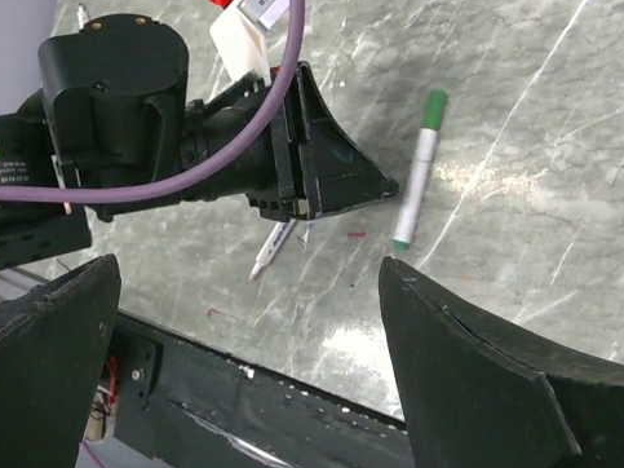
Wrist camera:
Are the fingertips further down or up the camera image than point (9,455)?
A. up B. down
A
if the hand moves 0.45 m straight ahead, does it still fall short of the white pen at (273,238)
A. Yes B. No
B
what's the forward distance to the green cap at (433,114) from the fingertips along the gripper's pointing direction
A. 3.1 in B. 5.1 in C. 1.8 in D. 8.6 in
D
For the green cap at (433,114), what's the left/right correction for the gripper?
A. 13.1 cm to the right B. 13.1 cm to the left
A
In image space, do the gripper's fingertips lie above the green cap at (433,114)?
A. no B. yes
A
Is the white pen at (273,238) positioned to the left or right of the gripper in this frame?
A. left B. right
B
